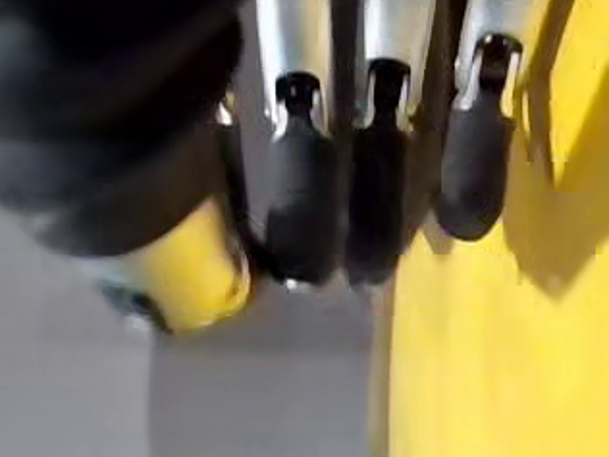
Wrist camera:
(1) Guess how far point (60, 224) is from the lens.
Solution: 78 mm from the camera.
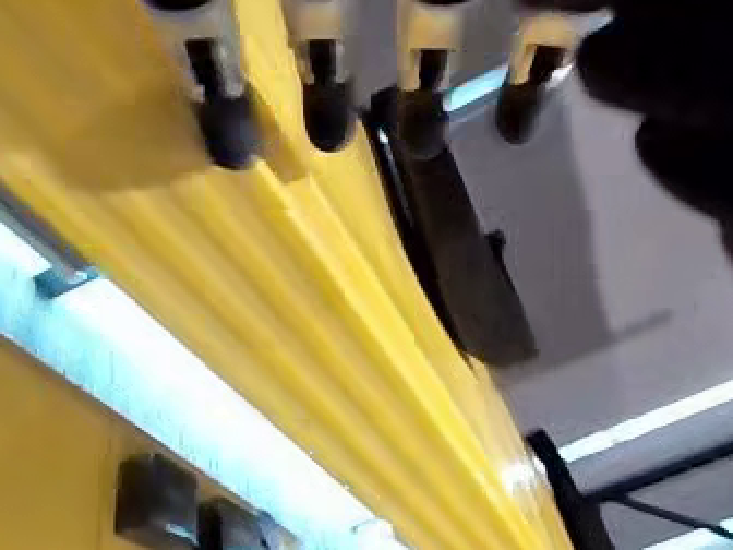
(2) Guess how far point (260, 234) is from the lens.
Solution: 167 mm from the camera.
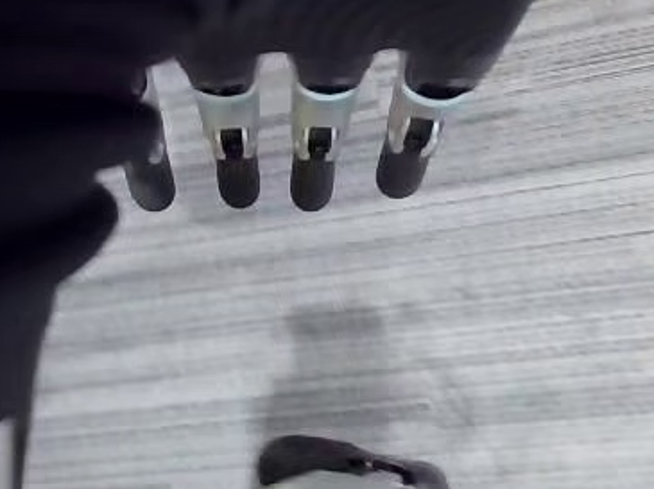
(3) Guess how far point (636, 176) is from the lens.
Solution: 608 mm from the camera.
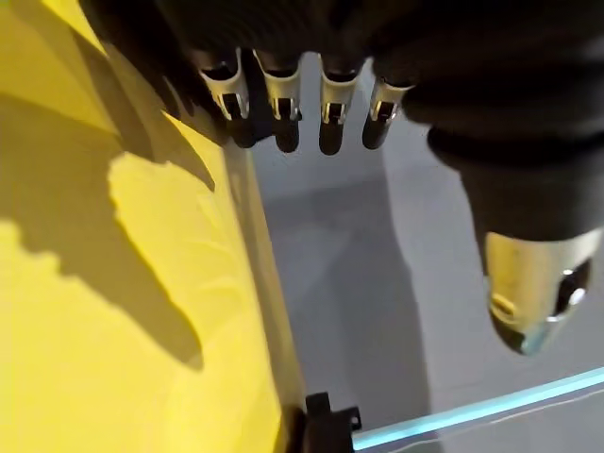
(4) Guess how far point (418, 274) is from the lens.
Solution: 646 mm from the camera.
